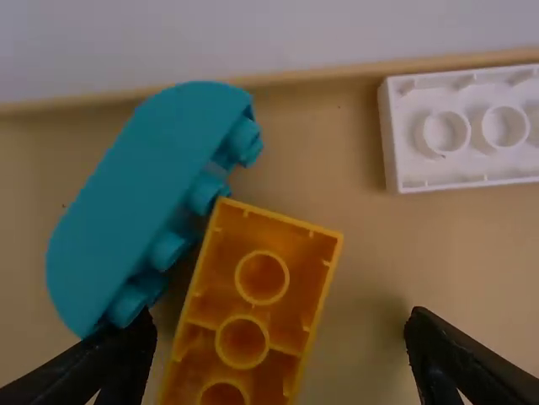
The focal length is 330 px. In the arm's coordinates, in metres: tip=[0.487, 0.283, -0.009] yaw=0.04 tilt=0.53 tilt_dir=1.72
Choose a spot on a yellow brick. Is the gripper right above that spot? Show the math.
Yellow brick: at (286, 245)
Spot straight below the gripper: (278, 325)
Error right in the picture: about 0.003 m
Error up in the picture: about 0.024 m
Picture right, in the arm's axes = (cos(yaw), sin(yaw)) = (cos(0.04), sin(0.04)) = (0.999, 0.040)
Picture up, in the arm's axes = (-sin(yaw), cos(yaw)) = (-0.040, 0.999)
Move = error right * picture right + error up * picture up = 0.003 * (0.999, 0.040) + 0.024 * (-0.040, 0.999) = (0.002, 0.024) m
Target = tip + move = (0.487, 0.283) + (0.002, 0.024) = (0.489, 0.307) m
Length of the move = sqrt(0.002^2 + 0.024^2) = 0.024 m
Lined up (within 0.02 m)? 0.024 >= 0.02, so no
